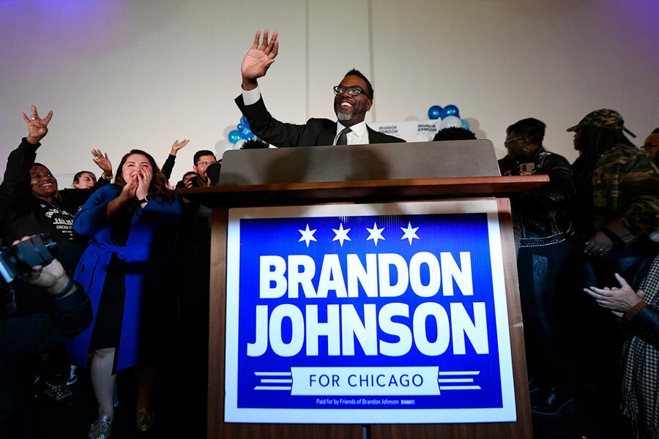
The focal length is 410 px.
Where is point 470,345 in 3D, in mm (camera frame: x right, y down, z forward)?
(403, 361, 1162)

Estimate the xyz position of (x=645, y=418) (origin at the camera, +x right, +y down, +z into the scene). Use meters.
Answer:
(1.13, 0.71, 1.45)

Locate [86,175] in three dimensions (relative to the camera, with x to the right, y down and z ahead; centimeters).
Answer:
(-263, -47, 440)

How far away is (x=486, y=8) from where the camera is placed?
5.22 m

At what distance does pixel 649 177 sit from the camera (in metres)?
2.07

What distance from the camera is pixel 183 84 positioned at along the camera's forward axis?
5.30m

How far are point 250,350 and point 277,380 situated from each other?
12 cm

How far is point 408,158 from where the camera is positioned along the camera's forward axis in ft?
4.31

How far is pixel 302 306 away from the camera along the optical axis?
3.97 ft

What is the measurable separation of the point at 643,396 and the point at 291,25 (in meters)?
5.20

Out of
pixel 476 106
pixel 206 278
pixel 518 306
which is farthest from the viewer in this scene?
pixel 476 106

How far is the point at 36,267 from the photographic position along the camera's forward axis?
1019 millimetres

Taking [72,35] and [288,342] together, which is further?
[72,35]

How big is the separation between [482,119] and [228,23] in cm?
352

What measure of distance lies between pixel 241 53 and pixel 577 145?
4.20 meters

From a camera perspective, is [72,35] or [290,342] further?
[72,35]

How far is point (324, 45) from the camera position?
5223mm

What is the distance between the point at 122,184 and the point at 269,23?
12.9ft

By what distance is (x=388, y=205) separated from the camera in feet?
4.10

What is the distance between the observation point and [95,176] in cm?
488

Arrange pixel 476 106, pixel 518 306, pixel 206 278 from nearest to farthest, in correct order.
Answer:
pixel 518 306 → pixel 206 278 → pixel 476 106

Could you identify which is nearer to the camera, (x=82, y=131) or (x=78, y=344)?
(x=78, y=344)

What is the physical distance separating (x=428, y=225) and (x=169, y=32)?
212 inches
